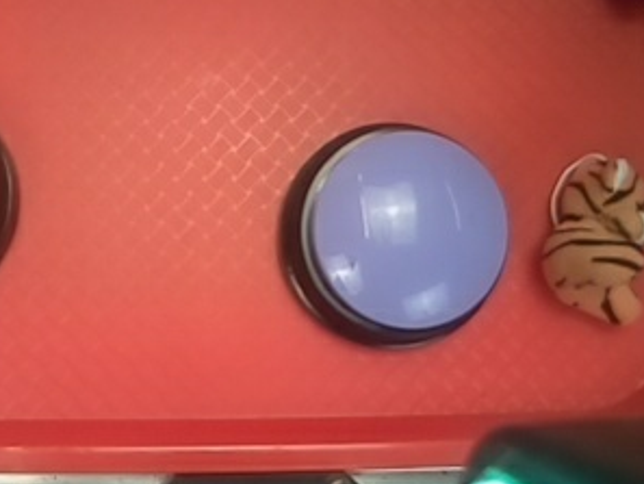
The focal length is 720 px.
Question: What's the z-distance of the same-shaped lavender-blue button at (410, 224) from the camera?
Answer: About 26.3 cm.

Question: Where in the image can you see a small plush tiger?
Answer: (601, 237)

